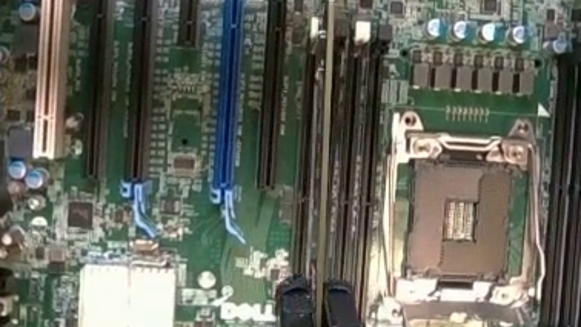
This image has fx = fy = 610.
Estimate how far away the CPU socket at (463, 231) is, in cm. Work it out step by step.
True span ~ 8.1 cm
Edge pixels: (461, 301), (466, 136)
Apparent span = sqrt((466 - 461)**2 + (301 - 136)**2) = 165 px
Distance from the camera = focal length * true span / apparent span = 610 * 8.1 / 165 = 29.9 cm
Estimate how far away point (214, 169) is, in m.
0.282
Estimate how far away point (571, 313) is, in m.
0.296
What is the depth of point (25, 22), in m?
0.281
